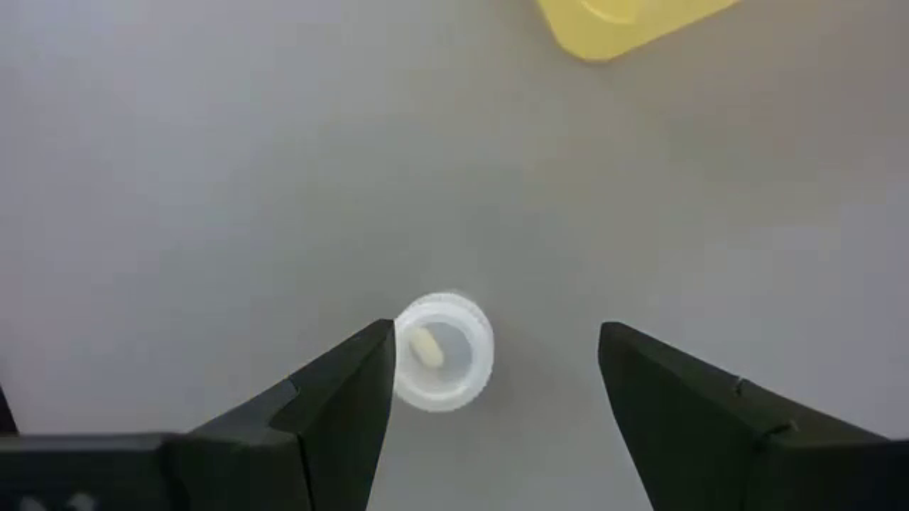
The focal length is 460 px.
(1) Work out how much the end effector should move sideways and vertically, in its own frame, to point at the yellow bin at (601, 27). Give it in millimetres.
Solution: right by 41 millimetres, up by 78 millimetres
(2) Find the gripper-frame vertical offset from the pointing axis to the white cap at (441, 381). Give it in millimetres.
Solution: down by 72 millimetres
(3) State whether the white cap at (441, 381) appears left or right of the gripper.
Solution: left
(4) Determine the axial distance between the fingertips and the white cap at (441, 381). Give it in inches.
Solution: 3.5 inches
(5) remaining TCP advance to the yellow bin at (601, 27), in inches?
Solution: 3.4 inches
